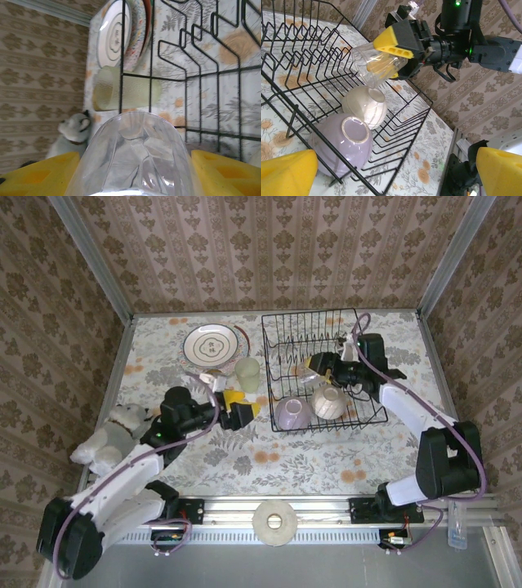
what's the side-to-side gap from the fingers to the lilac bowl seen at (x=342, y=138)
left: 0.079 meters
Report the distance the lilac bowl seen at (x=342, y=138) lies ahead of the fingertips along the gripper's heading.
about 0.123 meters
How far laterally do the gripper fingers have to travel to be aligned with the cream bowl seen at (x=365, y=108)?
left: 0.062 meters
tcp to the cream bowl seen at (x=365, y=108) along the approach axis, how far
about 0.230 meters
